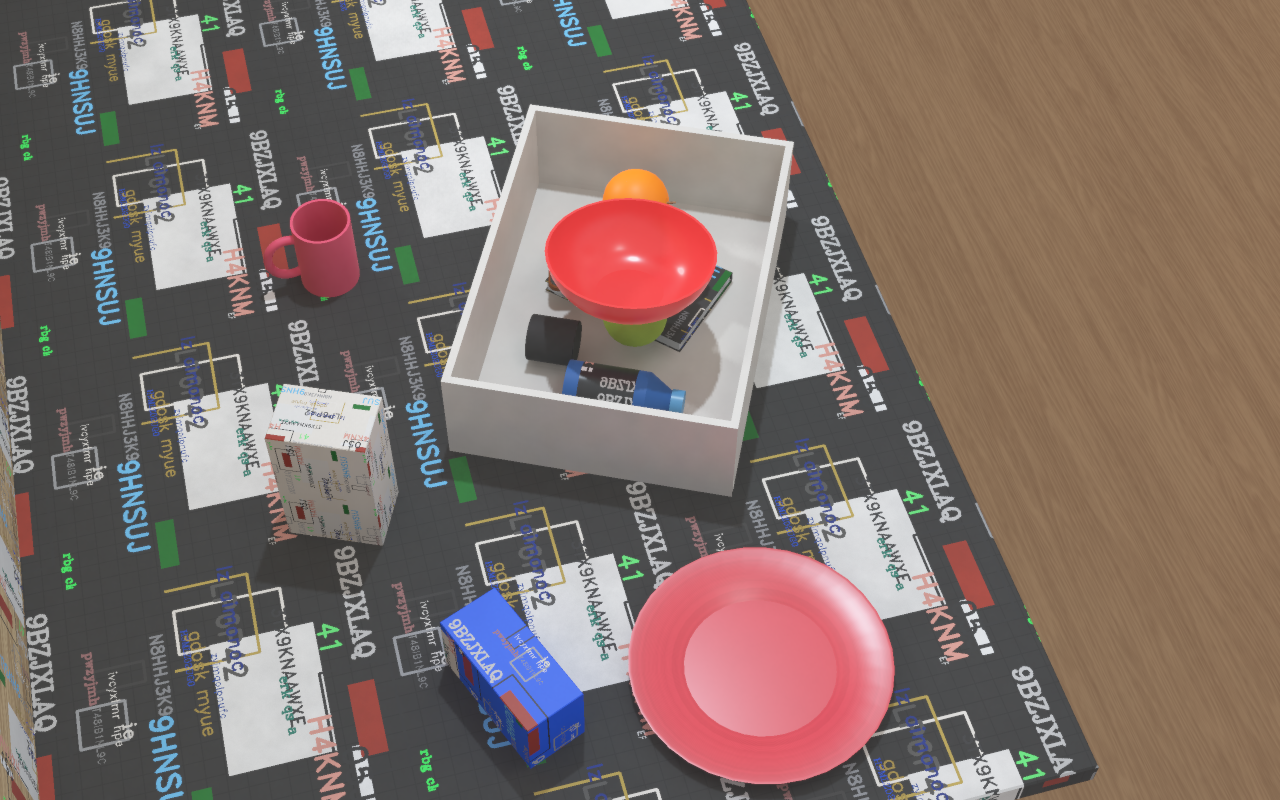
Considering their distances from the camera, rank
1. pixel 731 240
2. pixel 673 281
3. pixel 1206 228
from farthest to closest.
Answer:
1. pixel 1206 228
2. pixel 731 240
3. pixel 673 281

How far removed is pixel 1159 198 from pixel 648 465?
5.686 feet

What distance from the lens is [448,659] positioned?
1733mm

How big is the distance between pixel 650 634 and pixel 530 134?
0.605m

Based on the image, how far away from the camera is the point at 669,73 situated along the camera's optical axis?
224.0 centimetres

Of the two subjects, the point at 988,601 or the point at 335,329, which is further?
the point at 335,329

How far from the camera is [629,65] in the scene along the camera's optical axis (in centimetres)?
224.8

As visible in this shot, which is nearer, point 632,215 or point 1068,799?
point 632,215

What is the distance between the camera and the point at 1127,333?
10.044 feet

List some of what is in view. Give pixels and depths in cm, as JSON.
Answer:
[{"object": "bowl", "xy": [630, 259], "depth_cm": 194.2}]

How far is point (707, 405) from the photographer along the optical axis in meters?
1.931

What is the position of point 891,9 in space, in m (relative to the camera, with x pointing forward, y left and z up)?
(3.544, -0.494, 0.767)

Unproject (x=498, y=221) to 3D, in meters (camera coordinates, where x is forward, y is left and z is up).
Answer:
(1.929, 0.151, 0.191)

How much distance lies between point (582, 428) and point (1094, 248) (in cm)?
163.2

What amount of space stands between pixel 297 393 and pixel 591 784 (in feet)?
1.523

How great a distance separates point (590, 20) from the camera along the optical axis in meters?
2.297

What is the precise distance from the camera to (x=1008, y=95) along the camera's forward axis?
3403 millimetres

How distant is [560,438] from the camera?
1.840 meters
